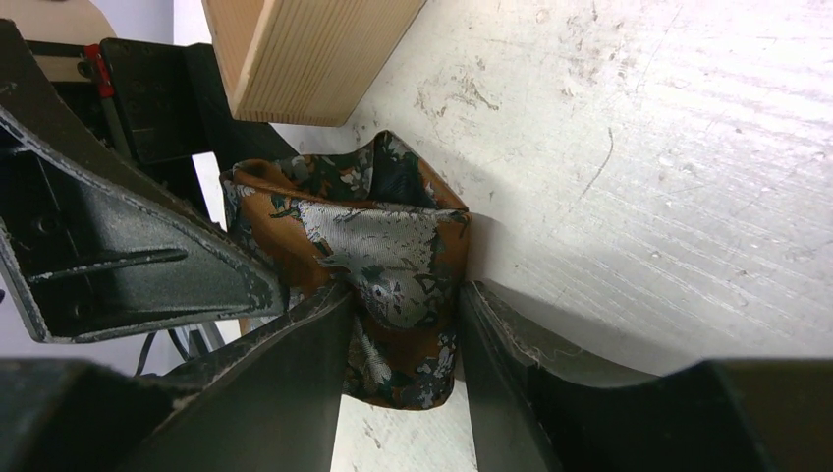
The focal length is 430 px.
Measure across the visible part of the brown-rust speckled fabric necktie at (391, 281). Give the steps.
Actual span ≈ 9.7 cm
Edges: (301, 155), (453, 366)
Span in pixels = √((453 - 301)² + (366 - 155)²) = 260 px
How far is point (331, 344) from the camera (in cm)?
11.6
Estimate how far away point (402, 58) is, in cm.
17.2
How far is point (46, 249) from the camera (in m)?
0.13
